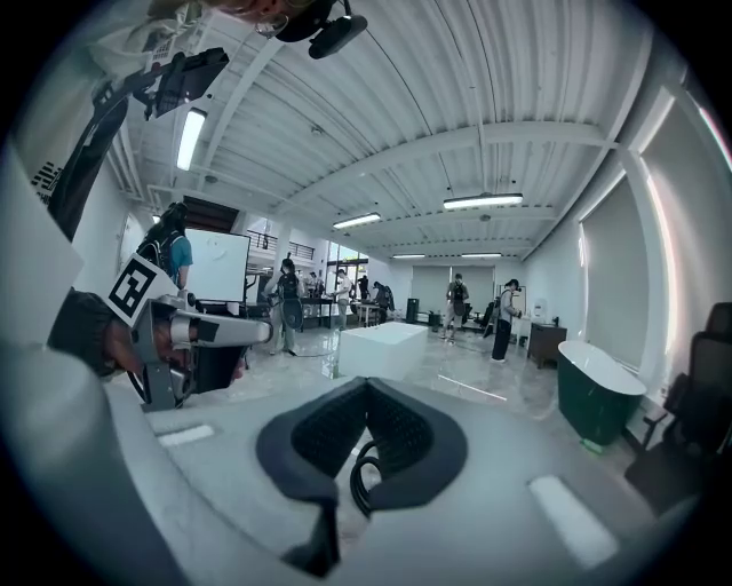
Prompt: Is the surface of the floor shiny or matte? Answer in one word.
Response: Shiny

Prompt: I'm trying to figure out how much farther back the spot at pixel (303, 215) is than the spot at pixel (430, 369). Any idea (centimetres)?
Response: Approximately 144 centimetres.

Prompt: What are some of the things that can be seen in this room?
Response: There are several people, a bathtub, a black office chair, a large white box-shaped block, a whiteboard and ceiling lights.

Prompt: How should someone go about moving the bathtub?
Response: Have two or more people lift it together with a firm grip under the rim, and avoid dragging it across the floor.

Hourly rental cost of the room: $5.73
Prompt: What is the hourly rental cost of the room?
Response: The hourly rental cost of the room is $5.73.

